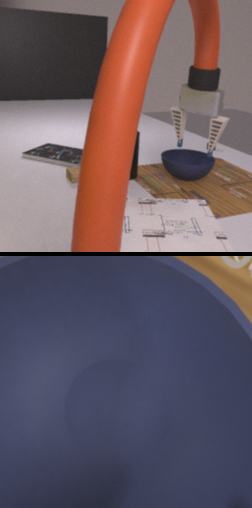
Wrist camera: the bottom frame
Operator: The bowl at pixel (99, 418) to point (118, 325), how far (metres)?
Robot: 0.05m
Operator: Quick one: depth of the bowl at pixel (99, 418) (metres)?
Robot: 0.18m
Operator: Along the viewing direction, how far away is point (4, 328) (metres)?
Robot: 0.15m
